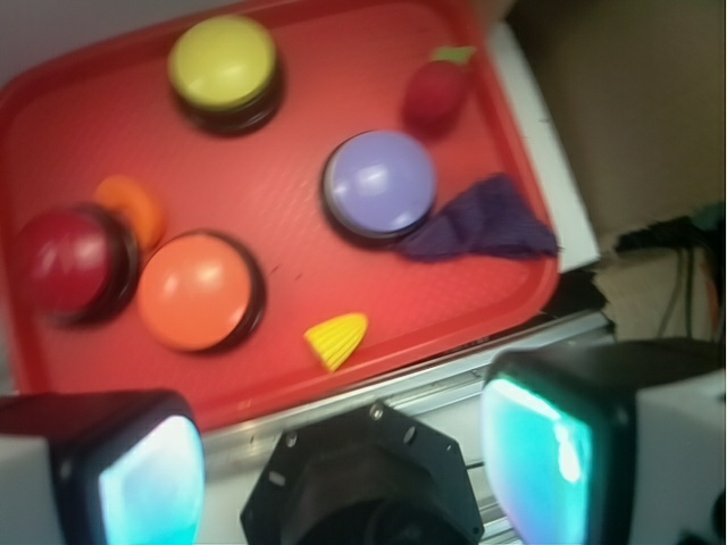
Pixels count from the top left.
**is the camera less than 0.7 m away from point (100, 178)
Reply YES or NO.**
YES

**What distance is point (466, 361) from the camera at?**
0.279 m

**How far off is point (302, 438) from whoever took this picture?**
0.257 m

